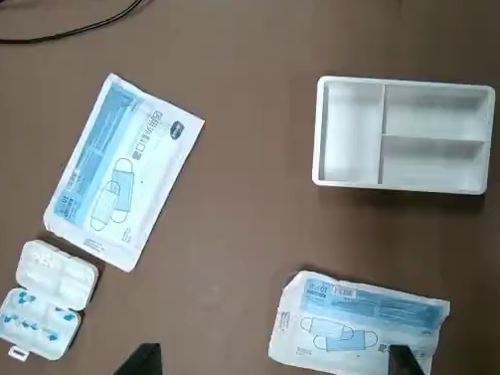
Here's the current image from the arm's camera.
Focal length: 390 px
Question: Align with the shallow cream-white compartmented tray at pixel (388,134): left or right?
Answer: right

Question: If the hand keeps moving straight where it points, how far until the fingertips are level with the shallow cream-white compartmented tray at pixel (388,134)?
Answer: about 40.6 cm

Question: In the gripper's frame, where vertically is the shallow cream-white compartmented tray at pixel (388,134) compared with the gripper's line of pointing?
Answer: 12.8 cm up

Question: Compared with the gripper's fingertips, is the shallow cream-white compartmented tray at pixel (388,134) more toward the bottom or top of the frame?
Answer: top

